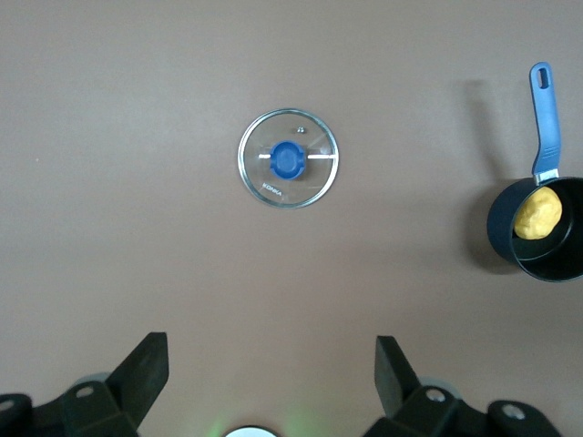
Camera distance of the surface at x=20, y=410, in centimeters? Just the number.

9.9

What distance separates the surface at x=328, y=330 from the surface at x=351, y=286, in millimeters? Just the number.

98

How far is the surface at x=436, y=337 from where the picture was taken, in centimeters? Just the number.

67.4

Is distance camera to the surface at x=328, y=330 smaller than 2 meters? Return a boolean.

true

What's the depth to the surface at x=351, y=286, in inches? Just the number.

25.9

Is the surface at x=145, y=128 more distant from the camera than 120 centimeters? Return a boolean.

false

